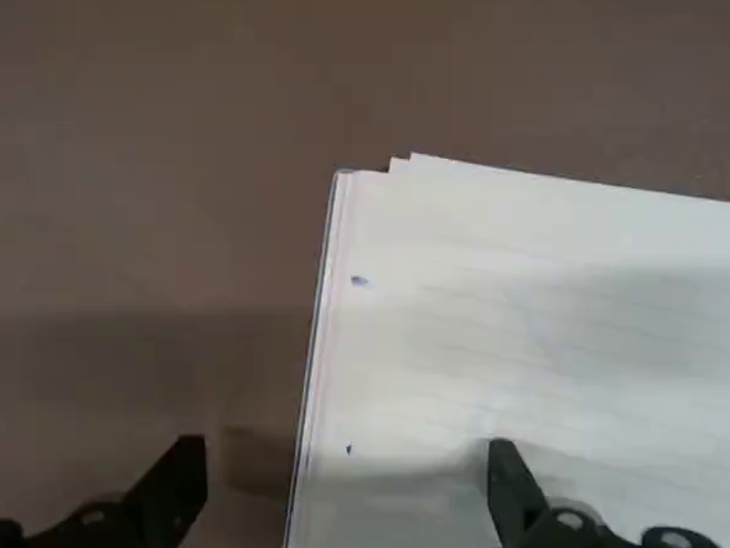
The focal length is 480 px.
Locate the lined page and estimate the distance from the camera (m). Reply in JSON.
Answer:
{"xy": [536, 346], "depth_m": 0.141}

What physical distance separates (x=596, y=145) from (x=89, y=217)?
0.17m

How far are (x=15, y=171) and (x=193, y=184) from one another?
0.06 meters

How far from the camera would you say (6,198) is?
0.17m

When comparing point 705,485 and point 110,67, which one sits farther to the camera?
point 110,67

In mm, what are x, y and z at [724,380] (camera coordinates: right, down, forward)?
(104, 31, 135)

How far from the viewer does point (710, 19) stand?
142 mm

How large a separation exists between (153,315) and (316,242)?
0.199ft

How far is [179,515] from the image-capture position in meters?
0.12

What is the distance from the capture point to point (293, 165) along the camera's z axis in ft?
0.51

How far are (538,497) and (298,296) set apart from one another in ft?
0.29

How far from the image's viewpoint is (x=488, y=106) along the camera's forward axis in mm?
149

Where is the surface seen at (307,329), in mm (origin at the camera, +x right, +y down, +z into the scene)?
(-18, 18, 154)

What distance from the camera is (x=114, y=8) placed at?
0.16 m

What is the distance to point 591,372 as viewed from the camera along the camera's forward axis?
0.14 meters

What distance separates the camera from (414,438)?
5.74 inches

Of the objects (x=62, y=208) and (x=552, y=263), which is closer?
(x=552, y=263)
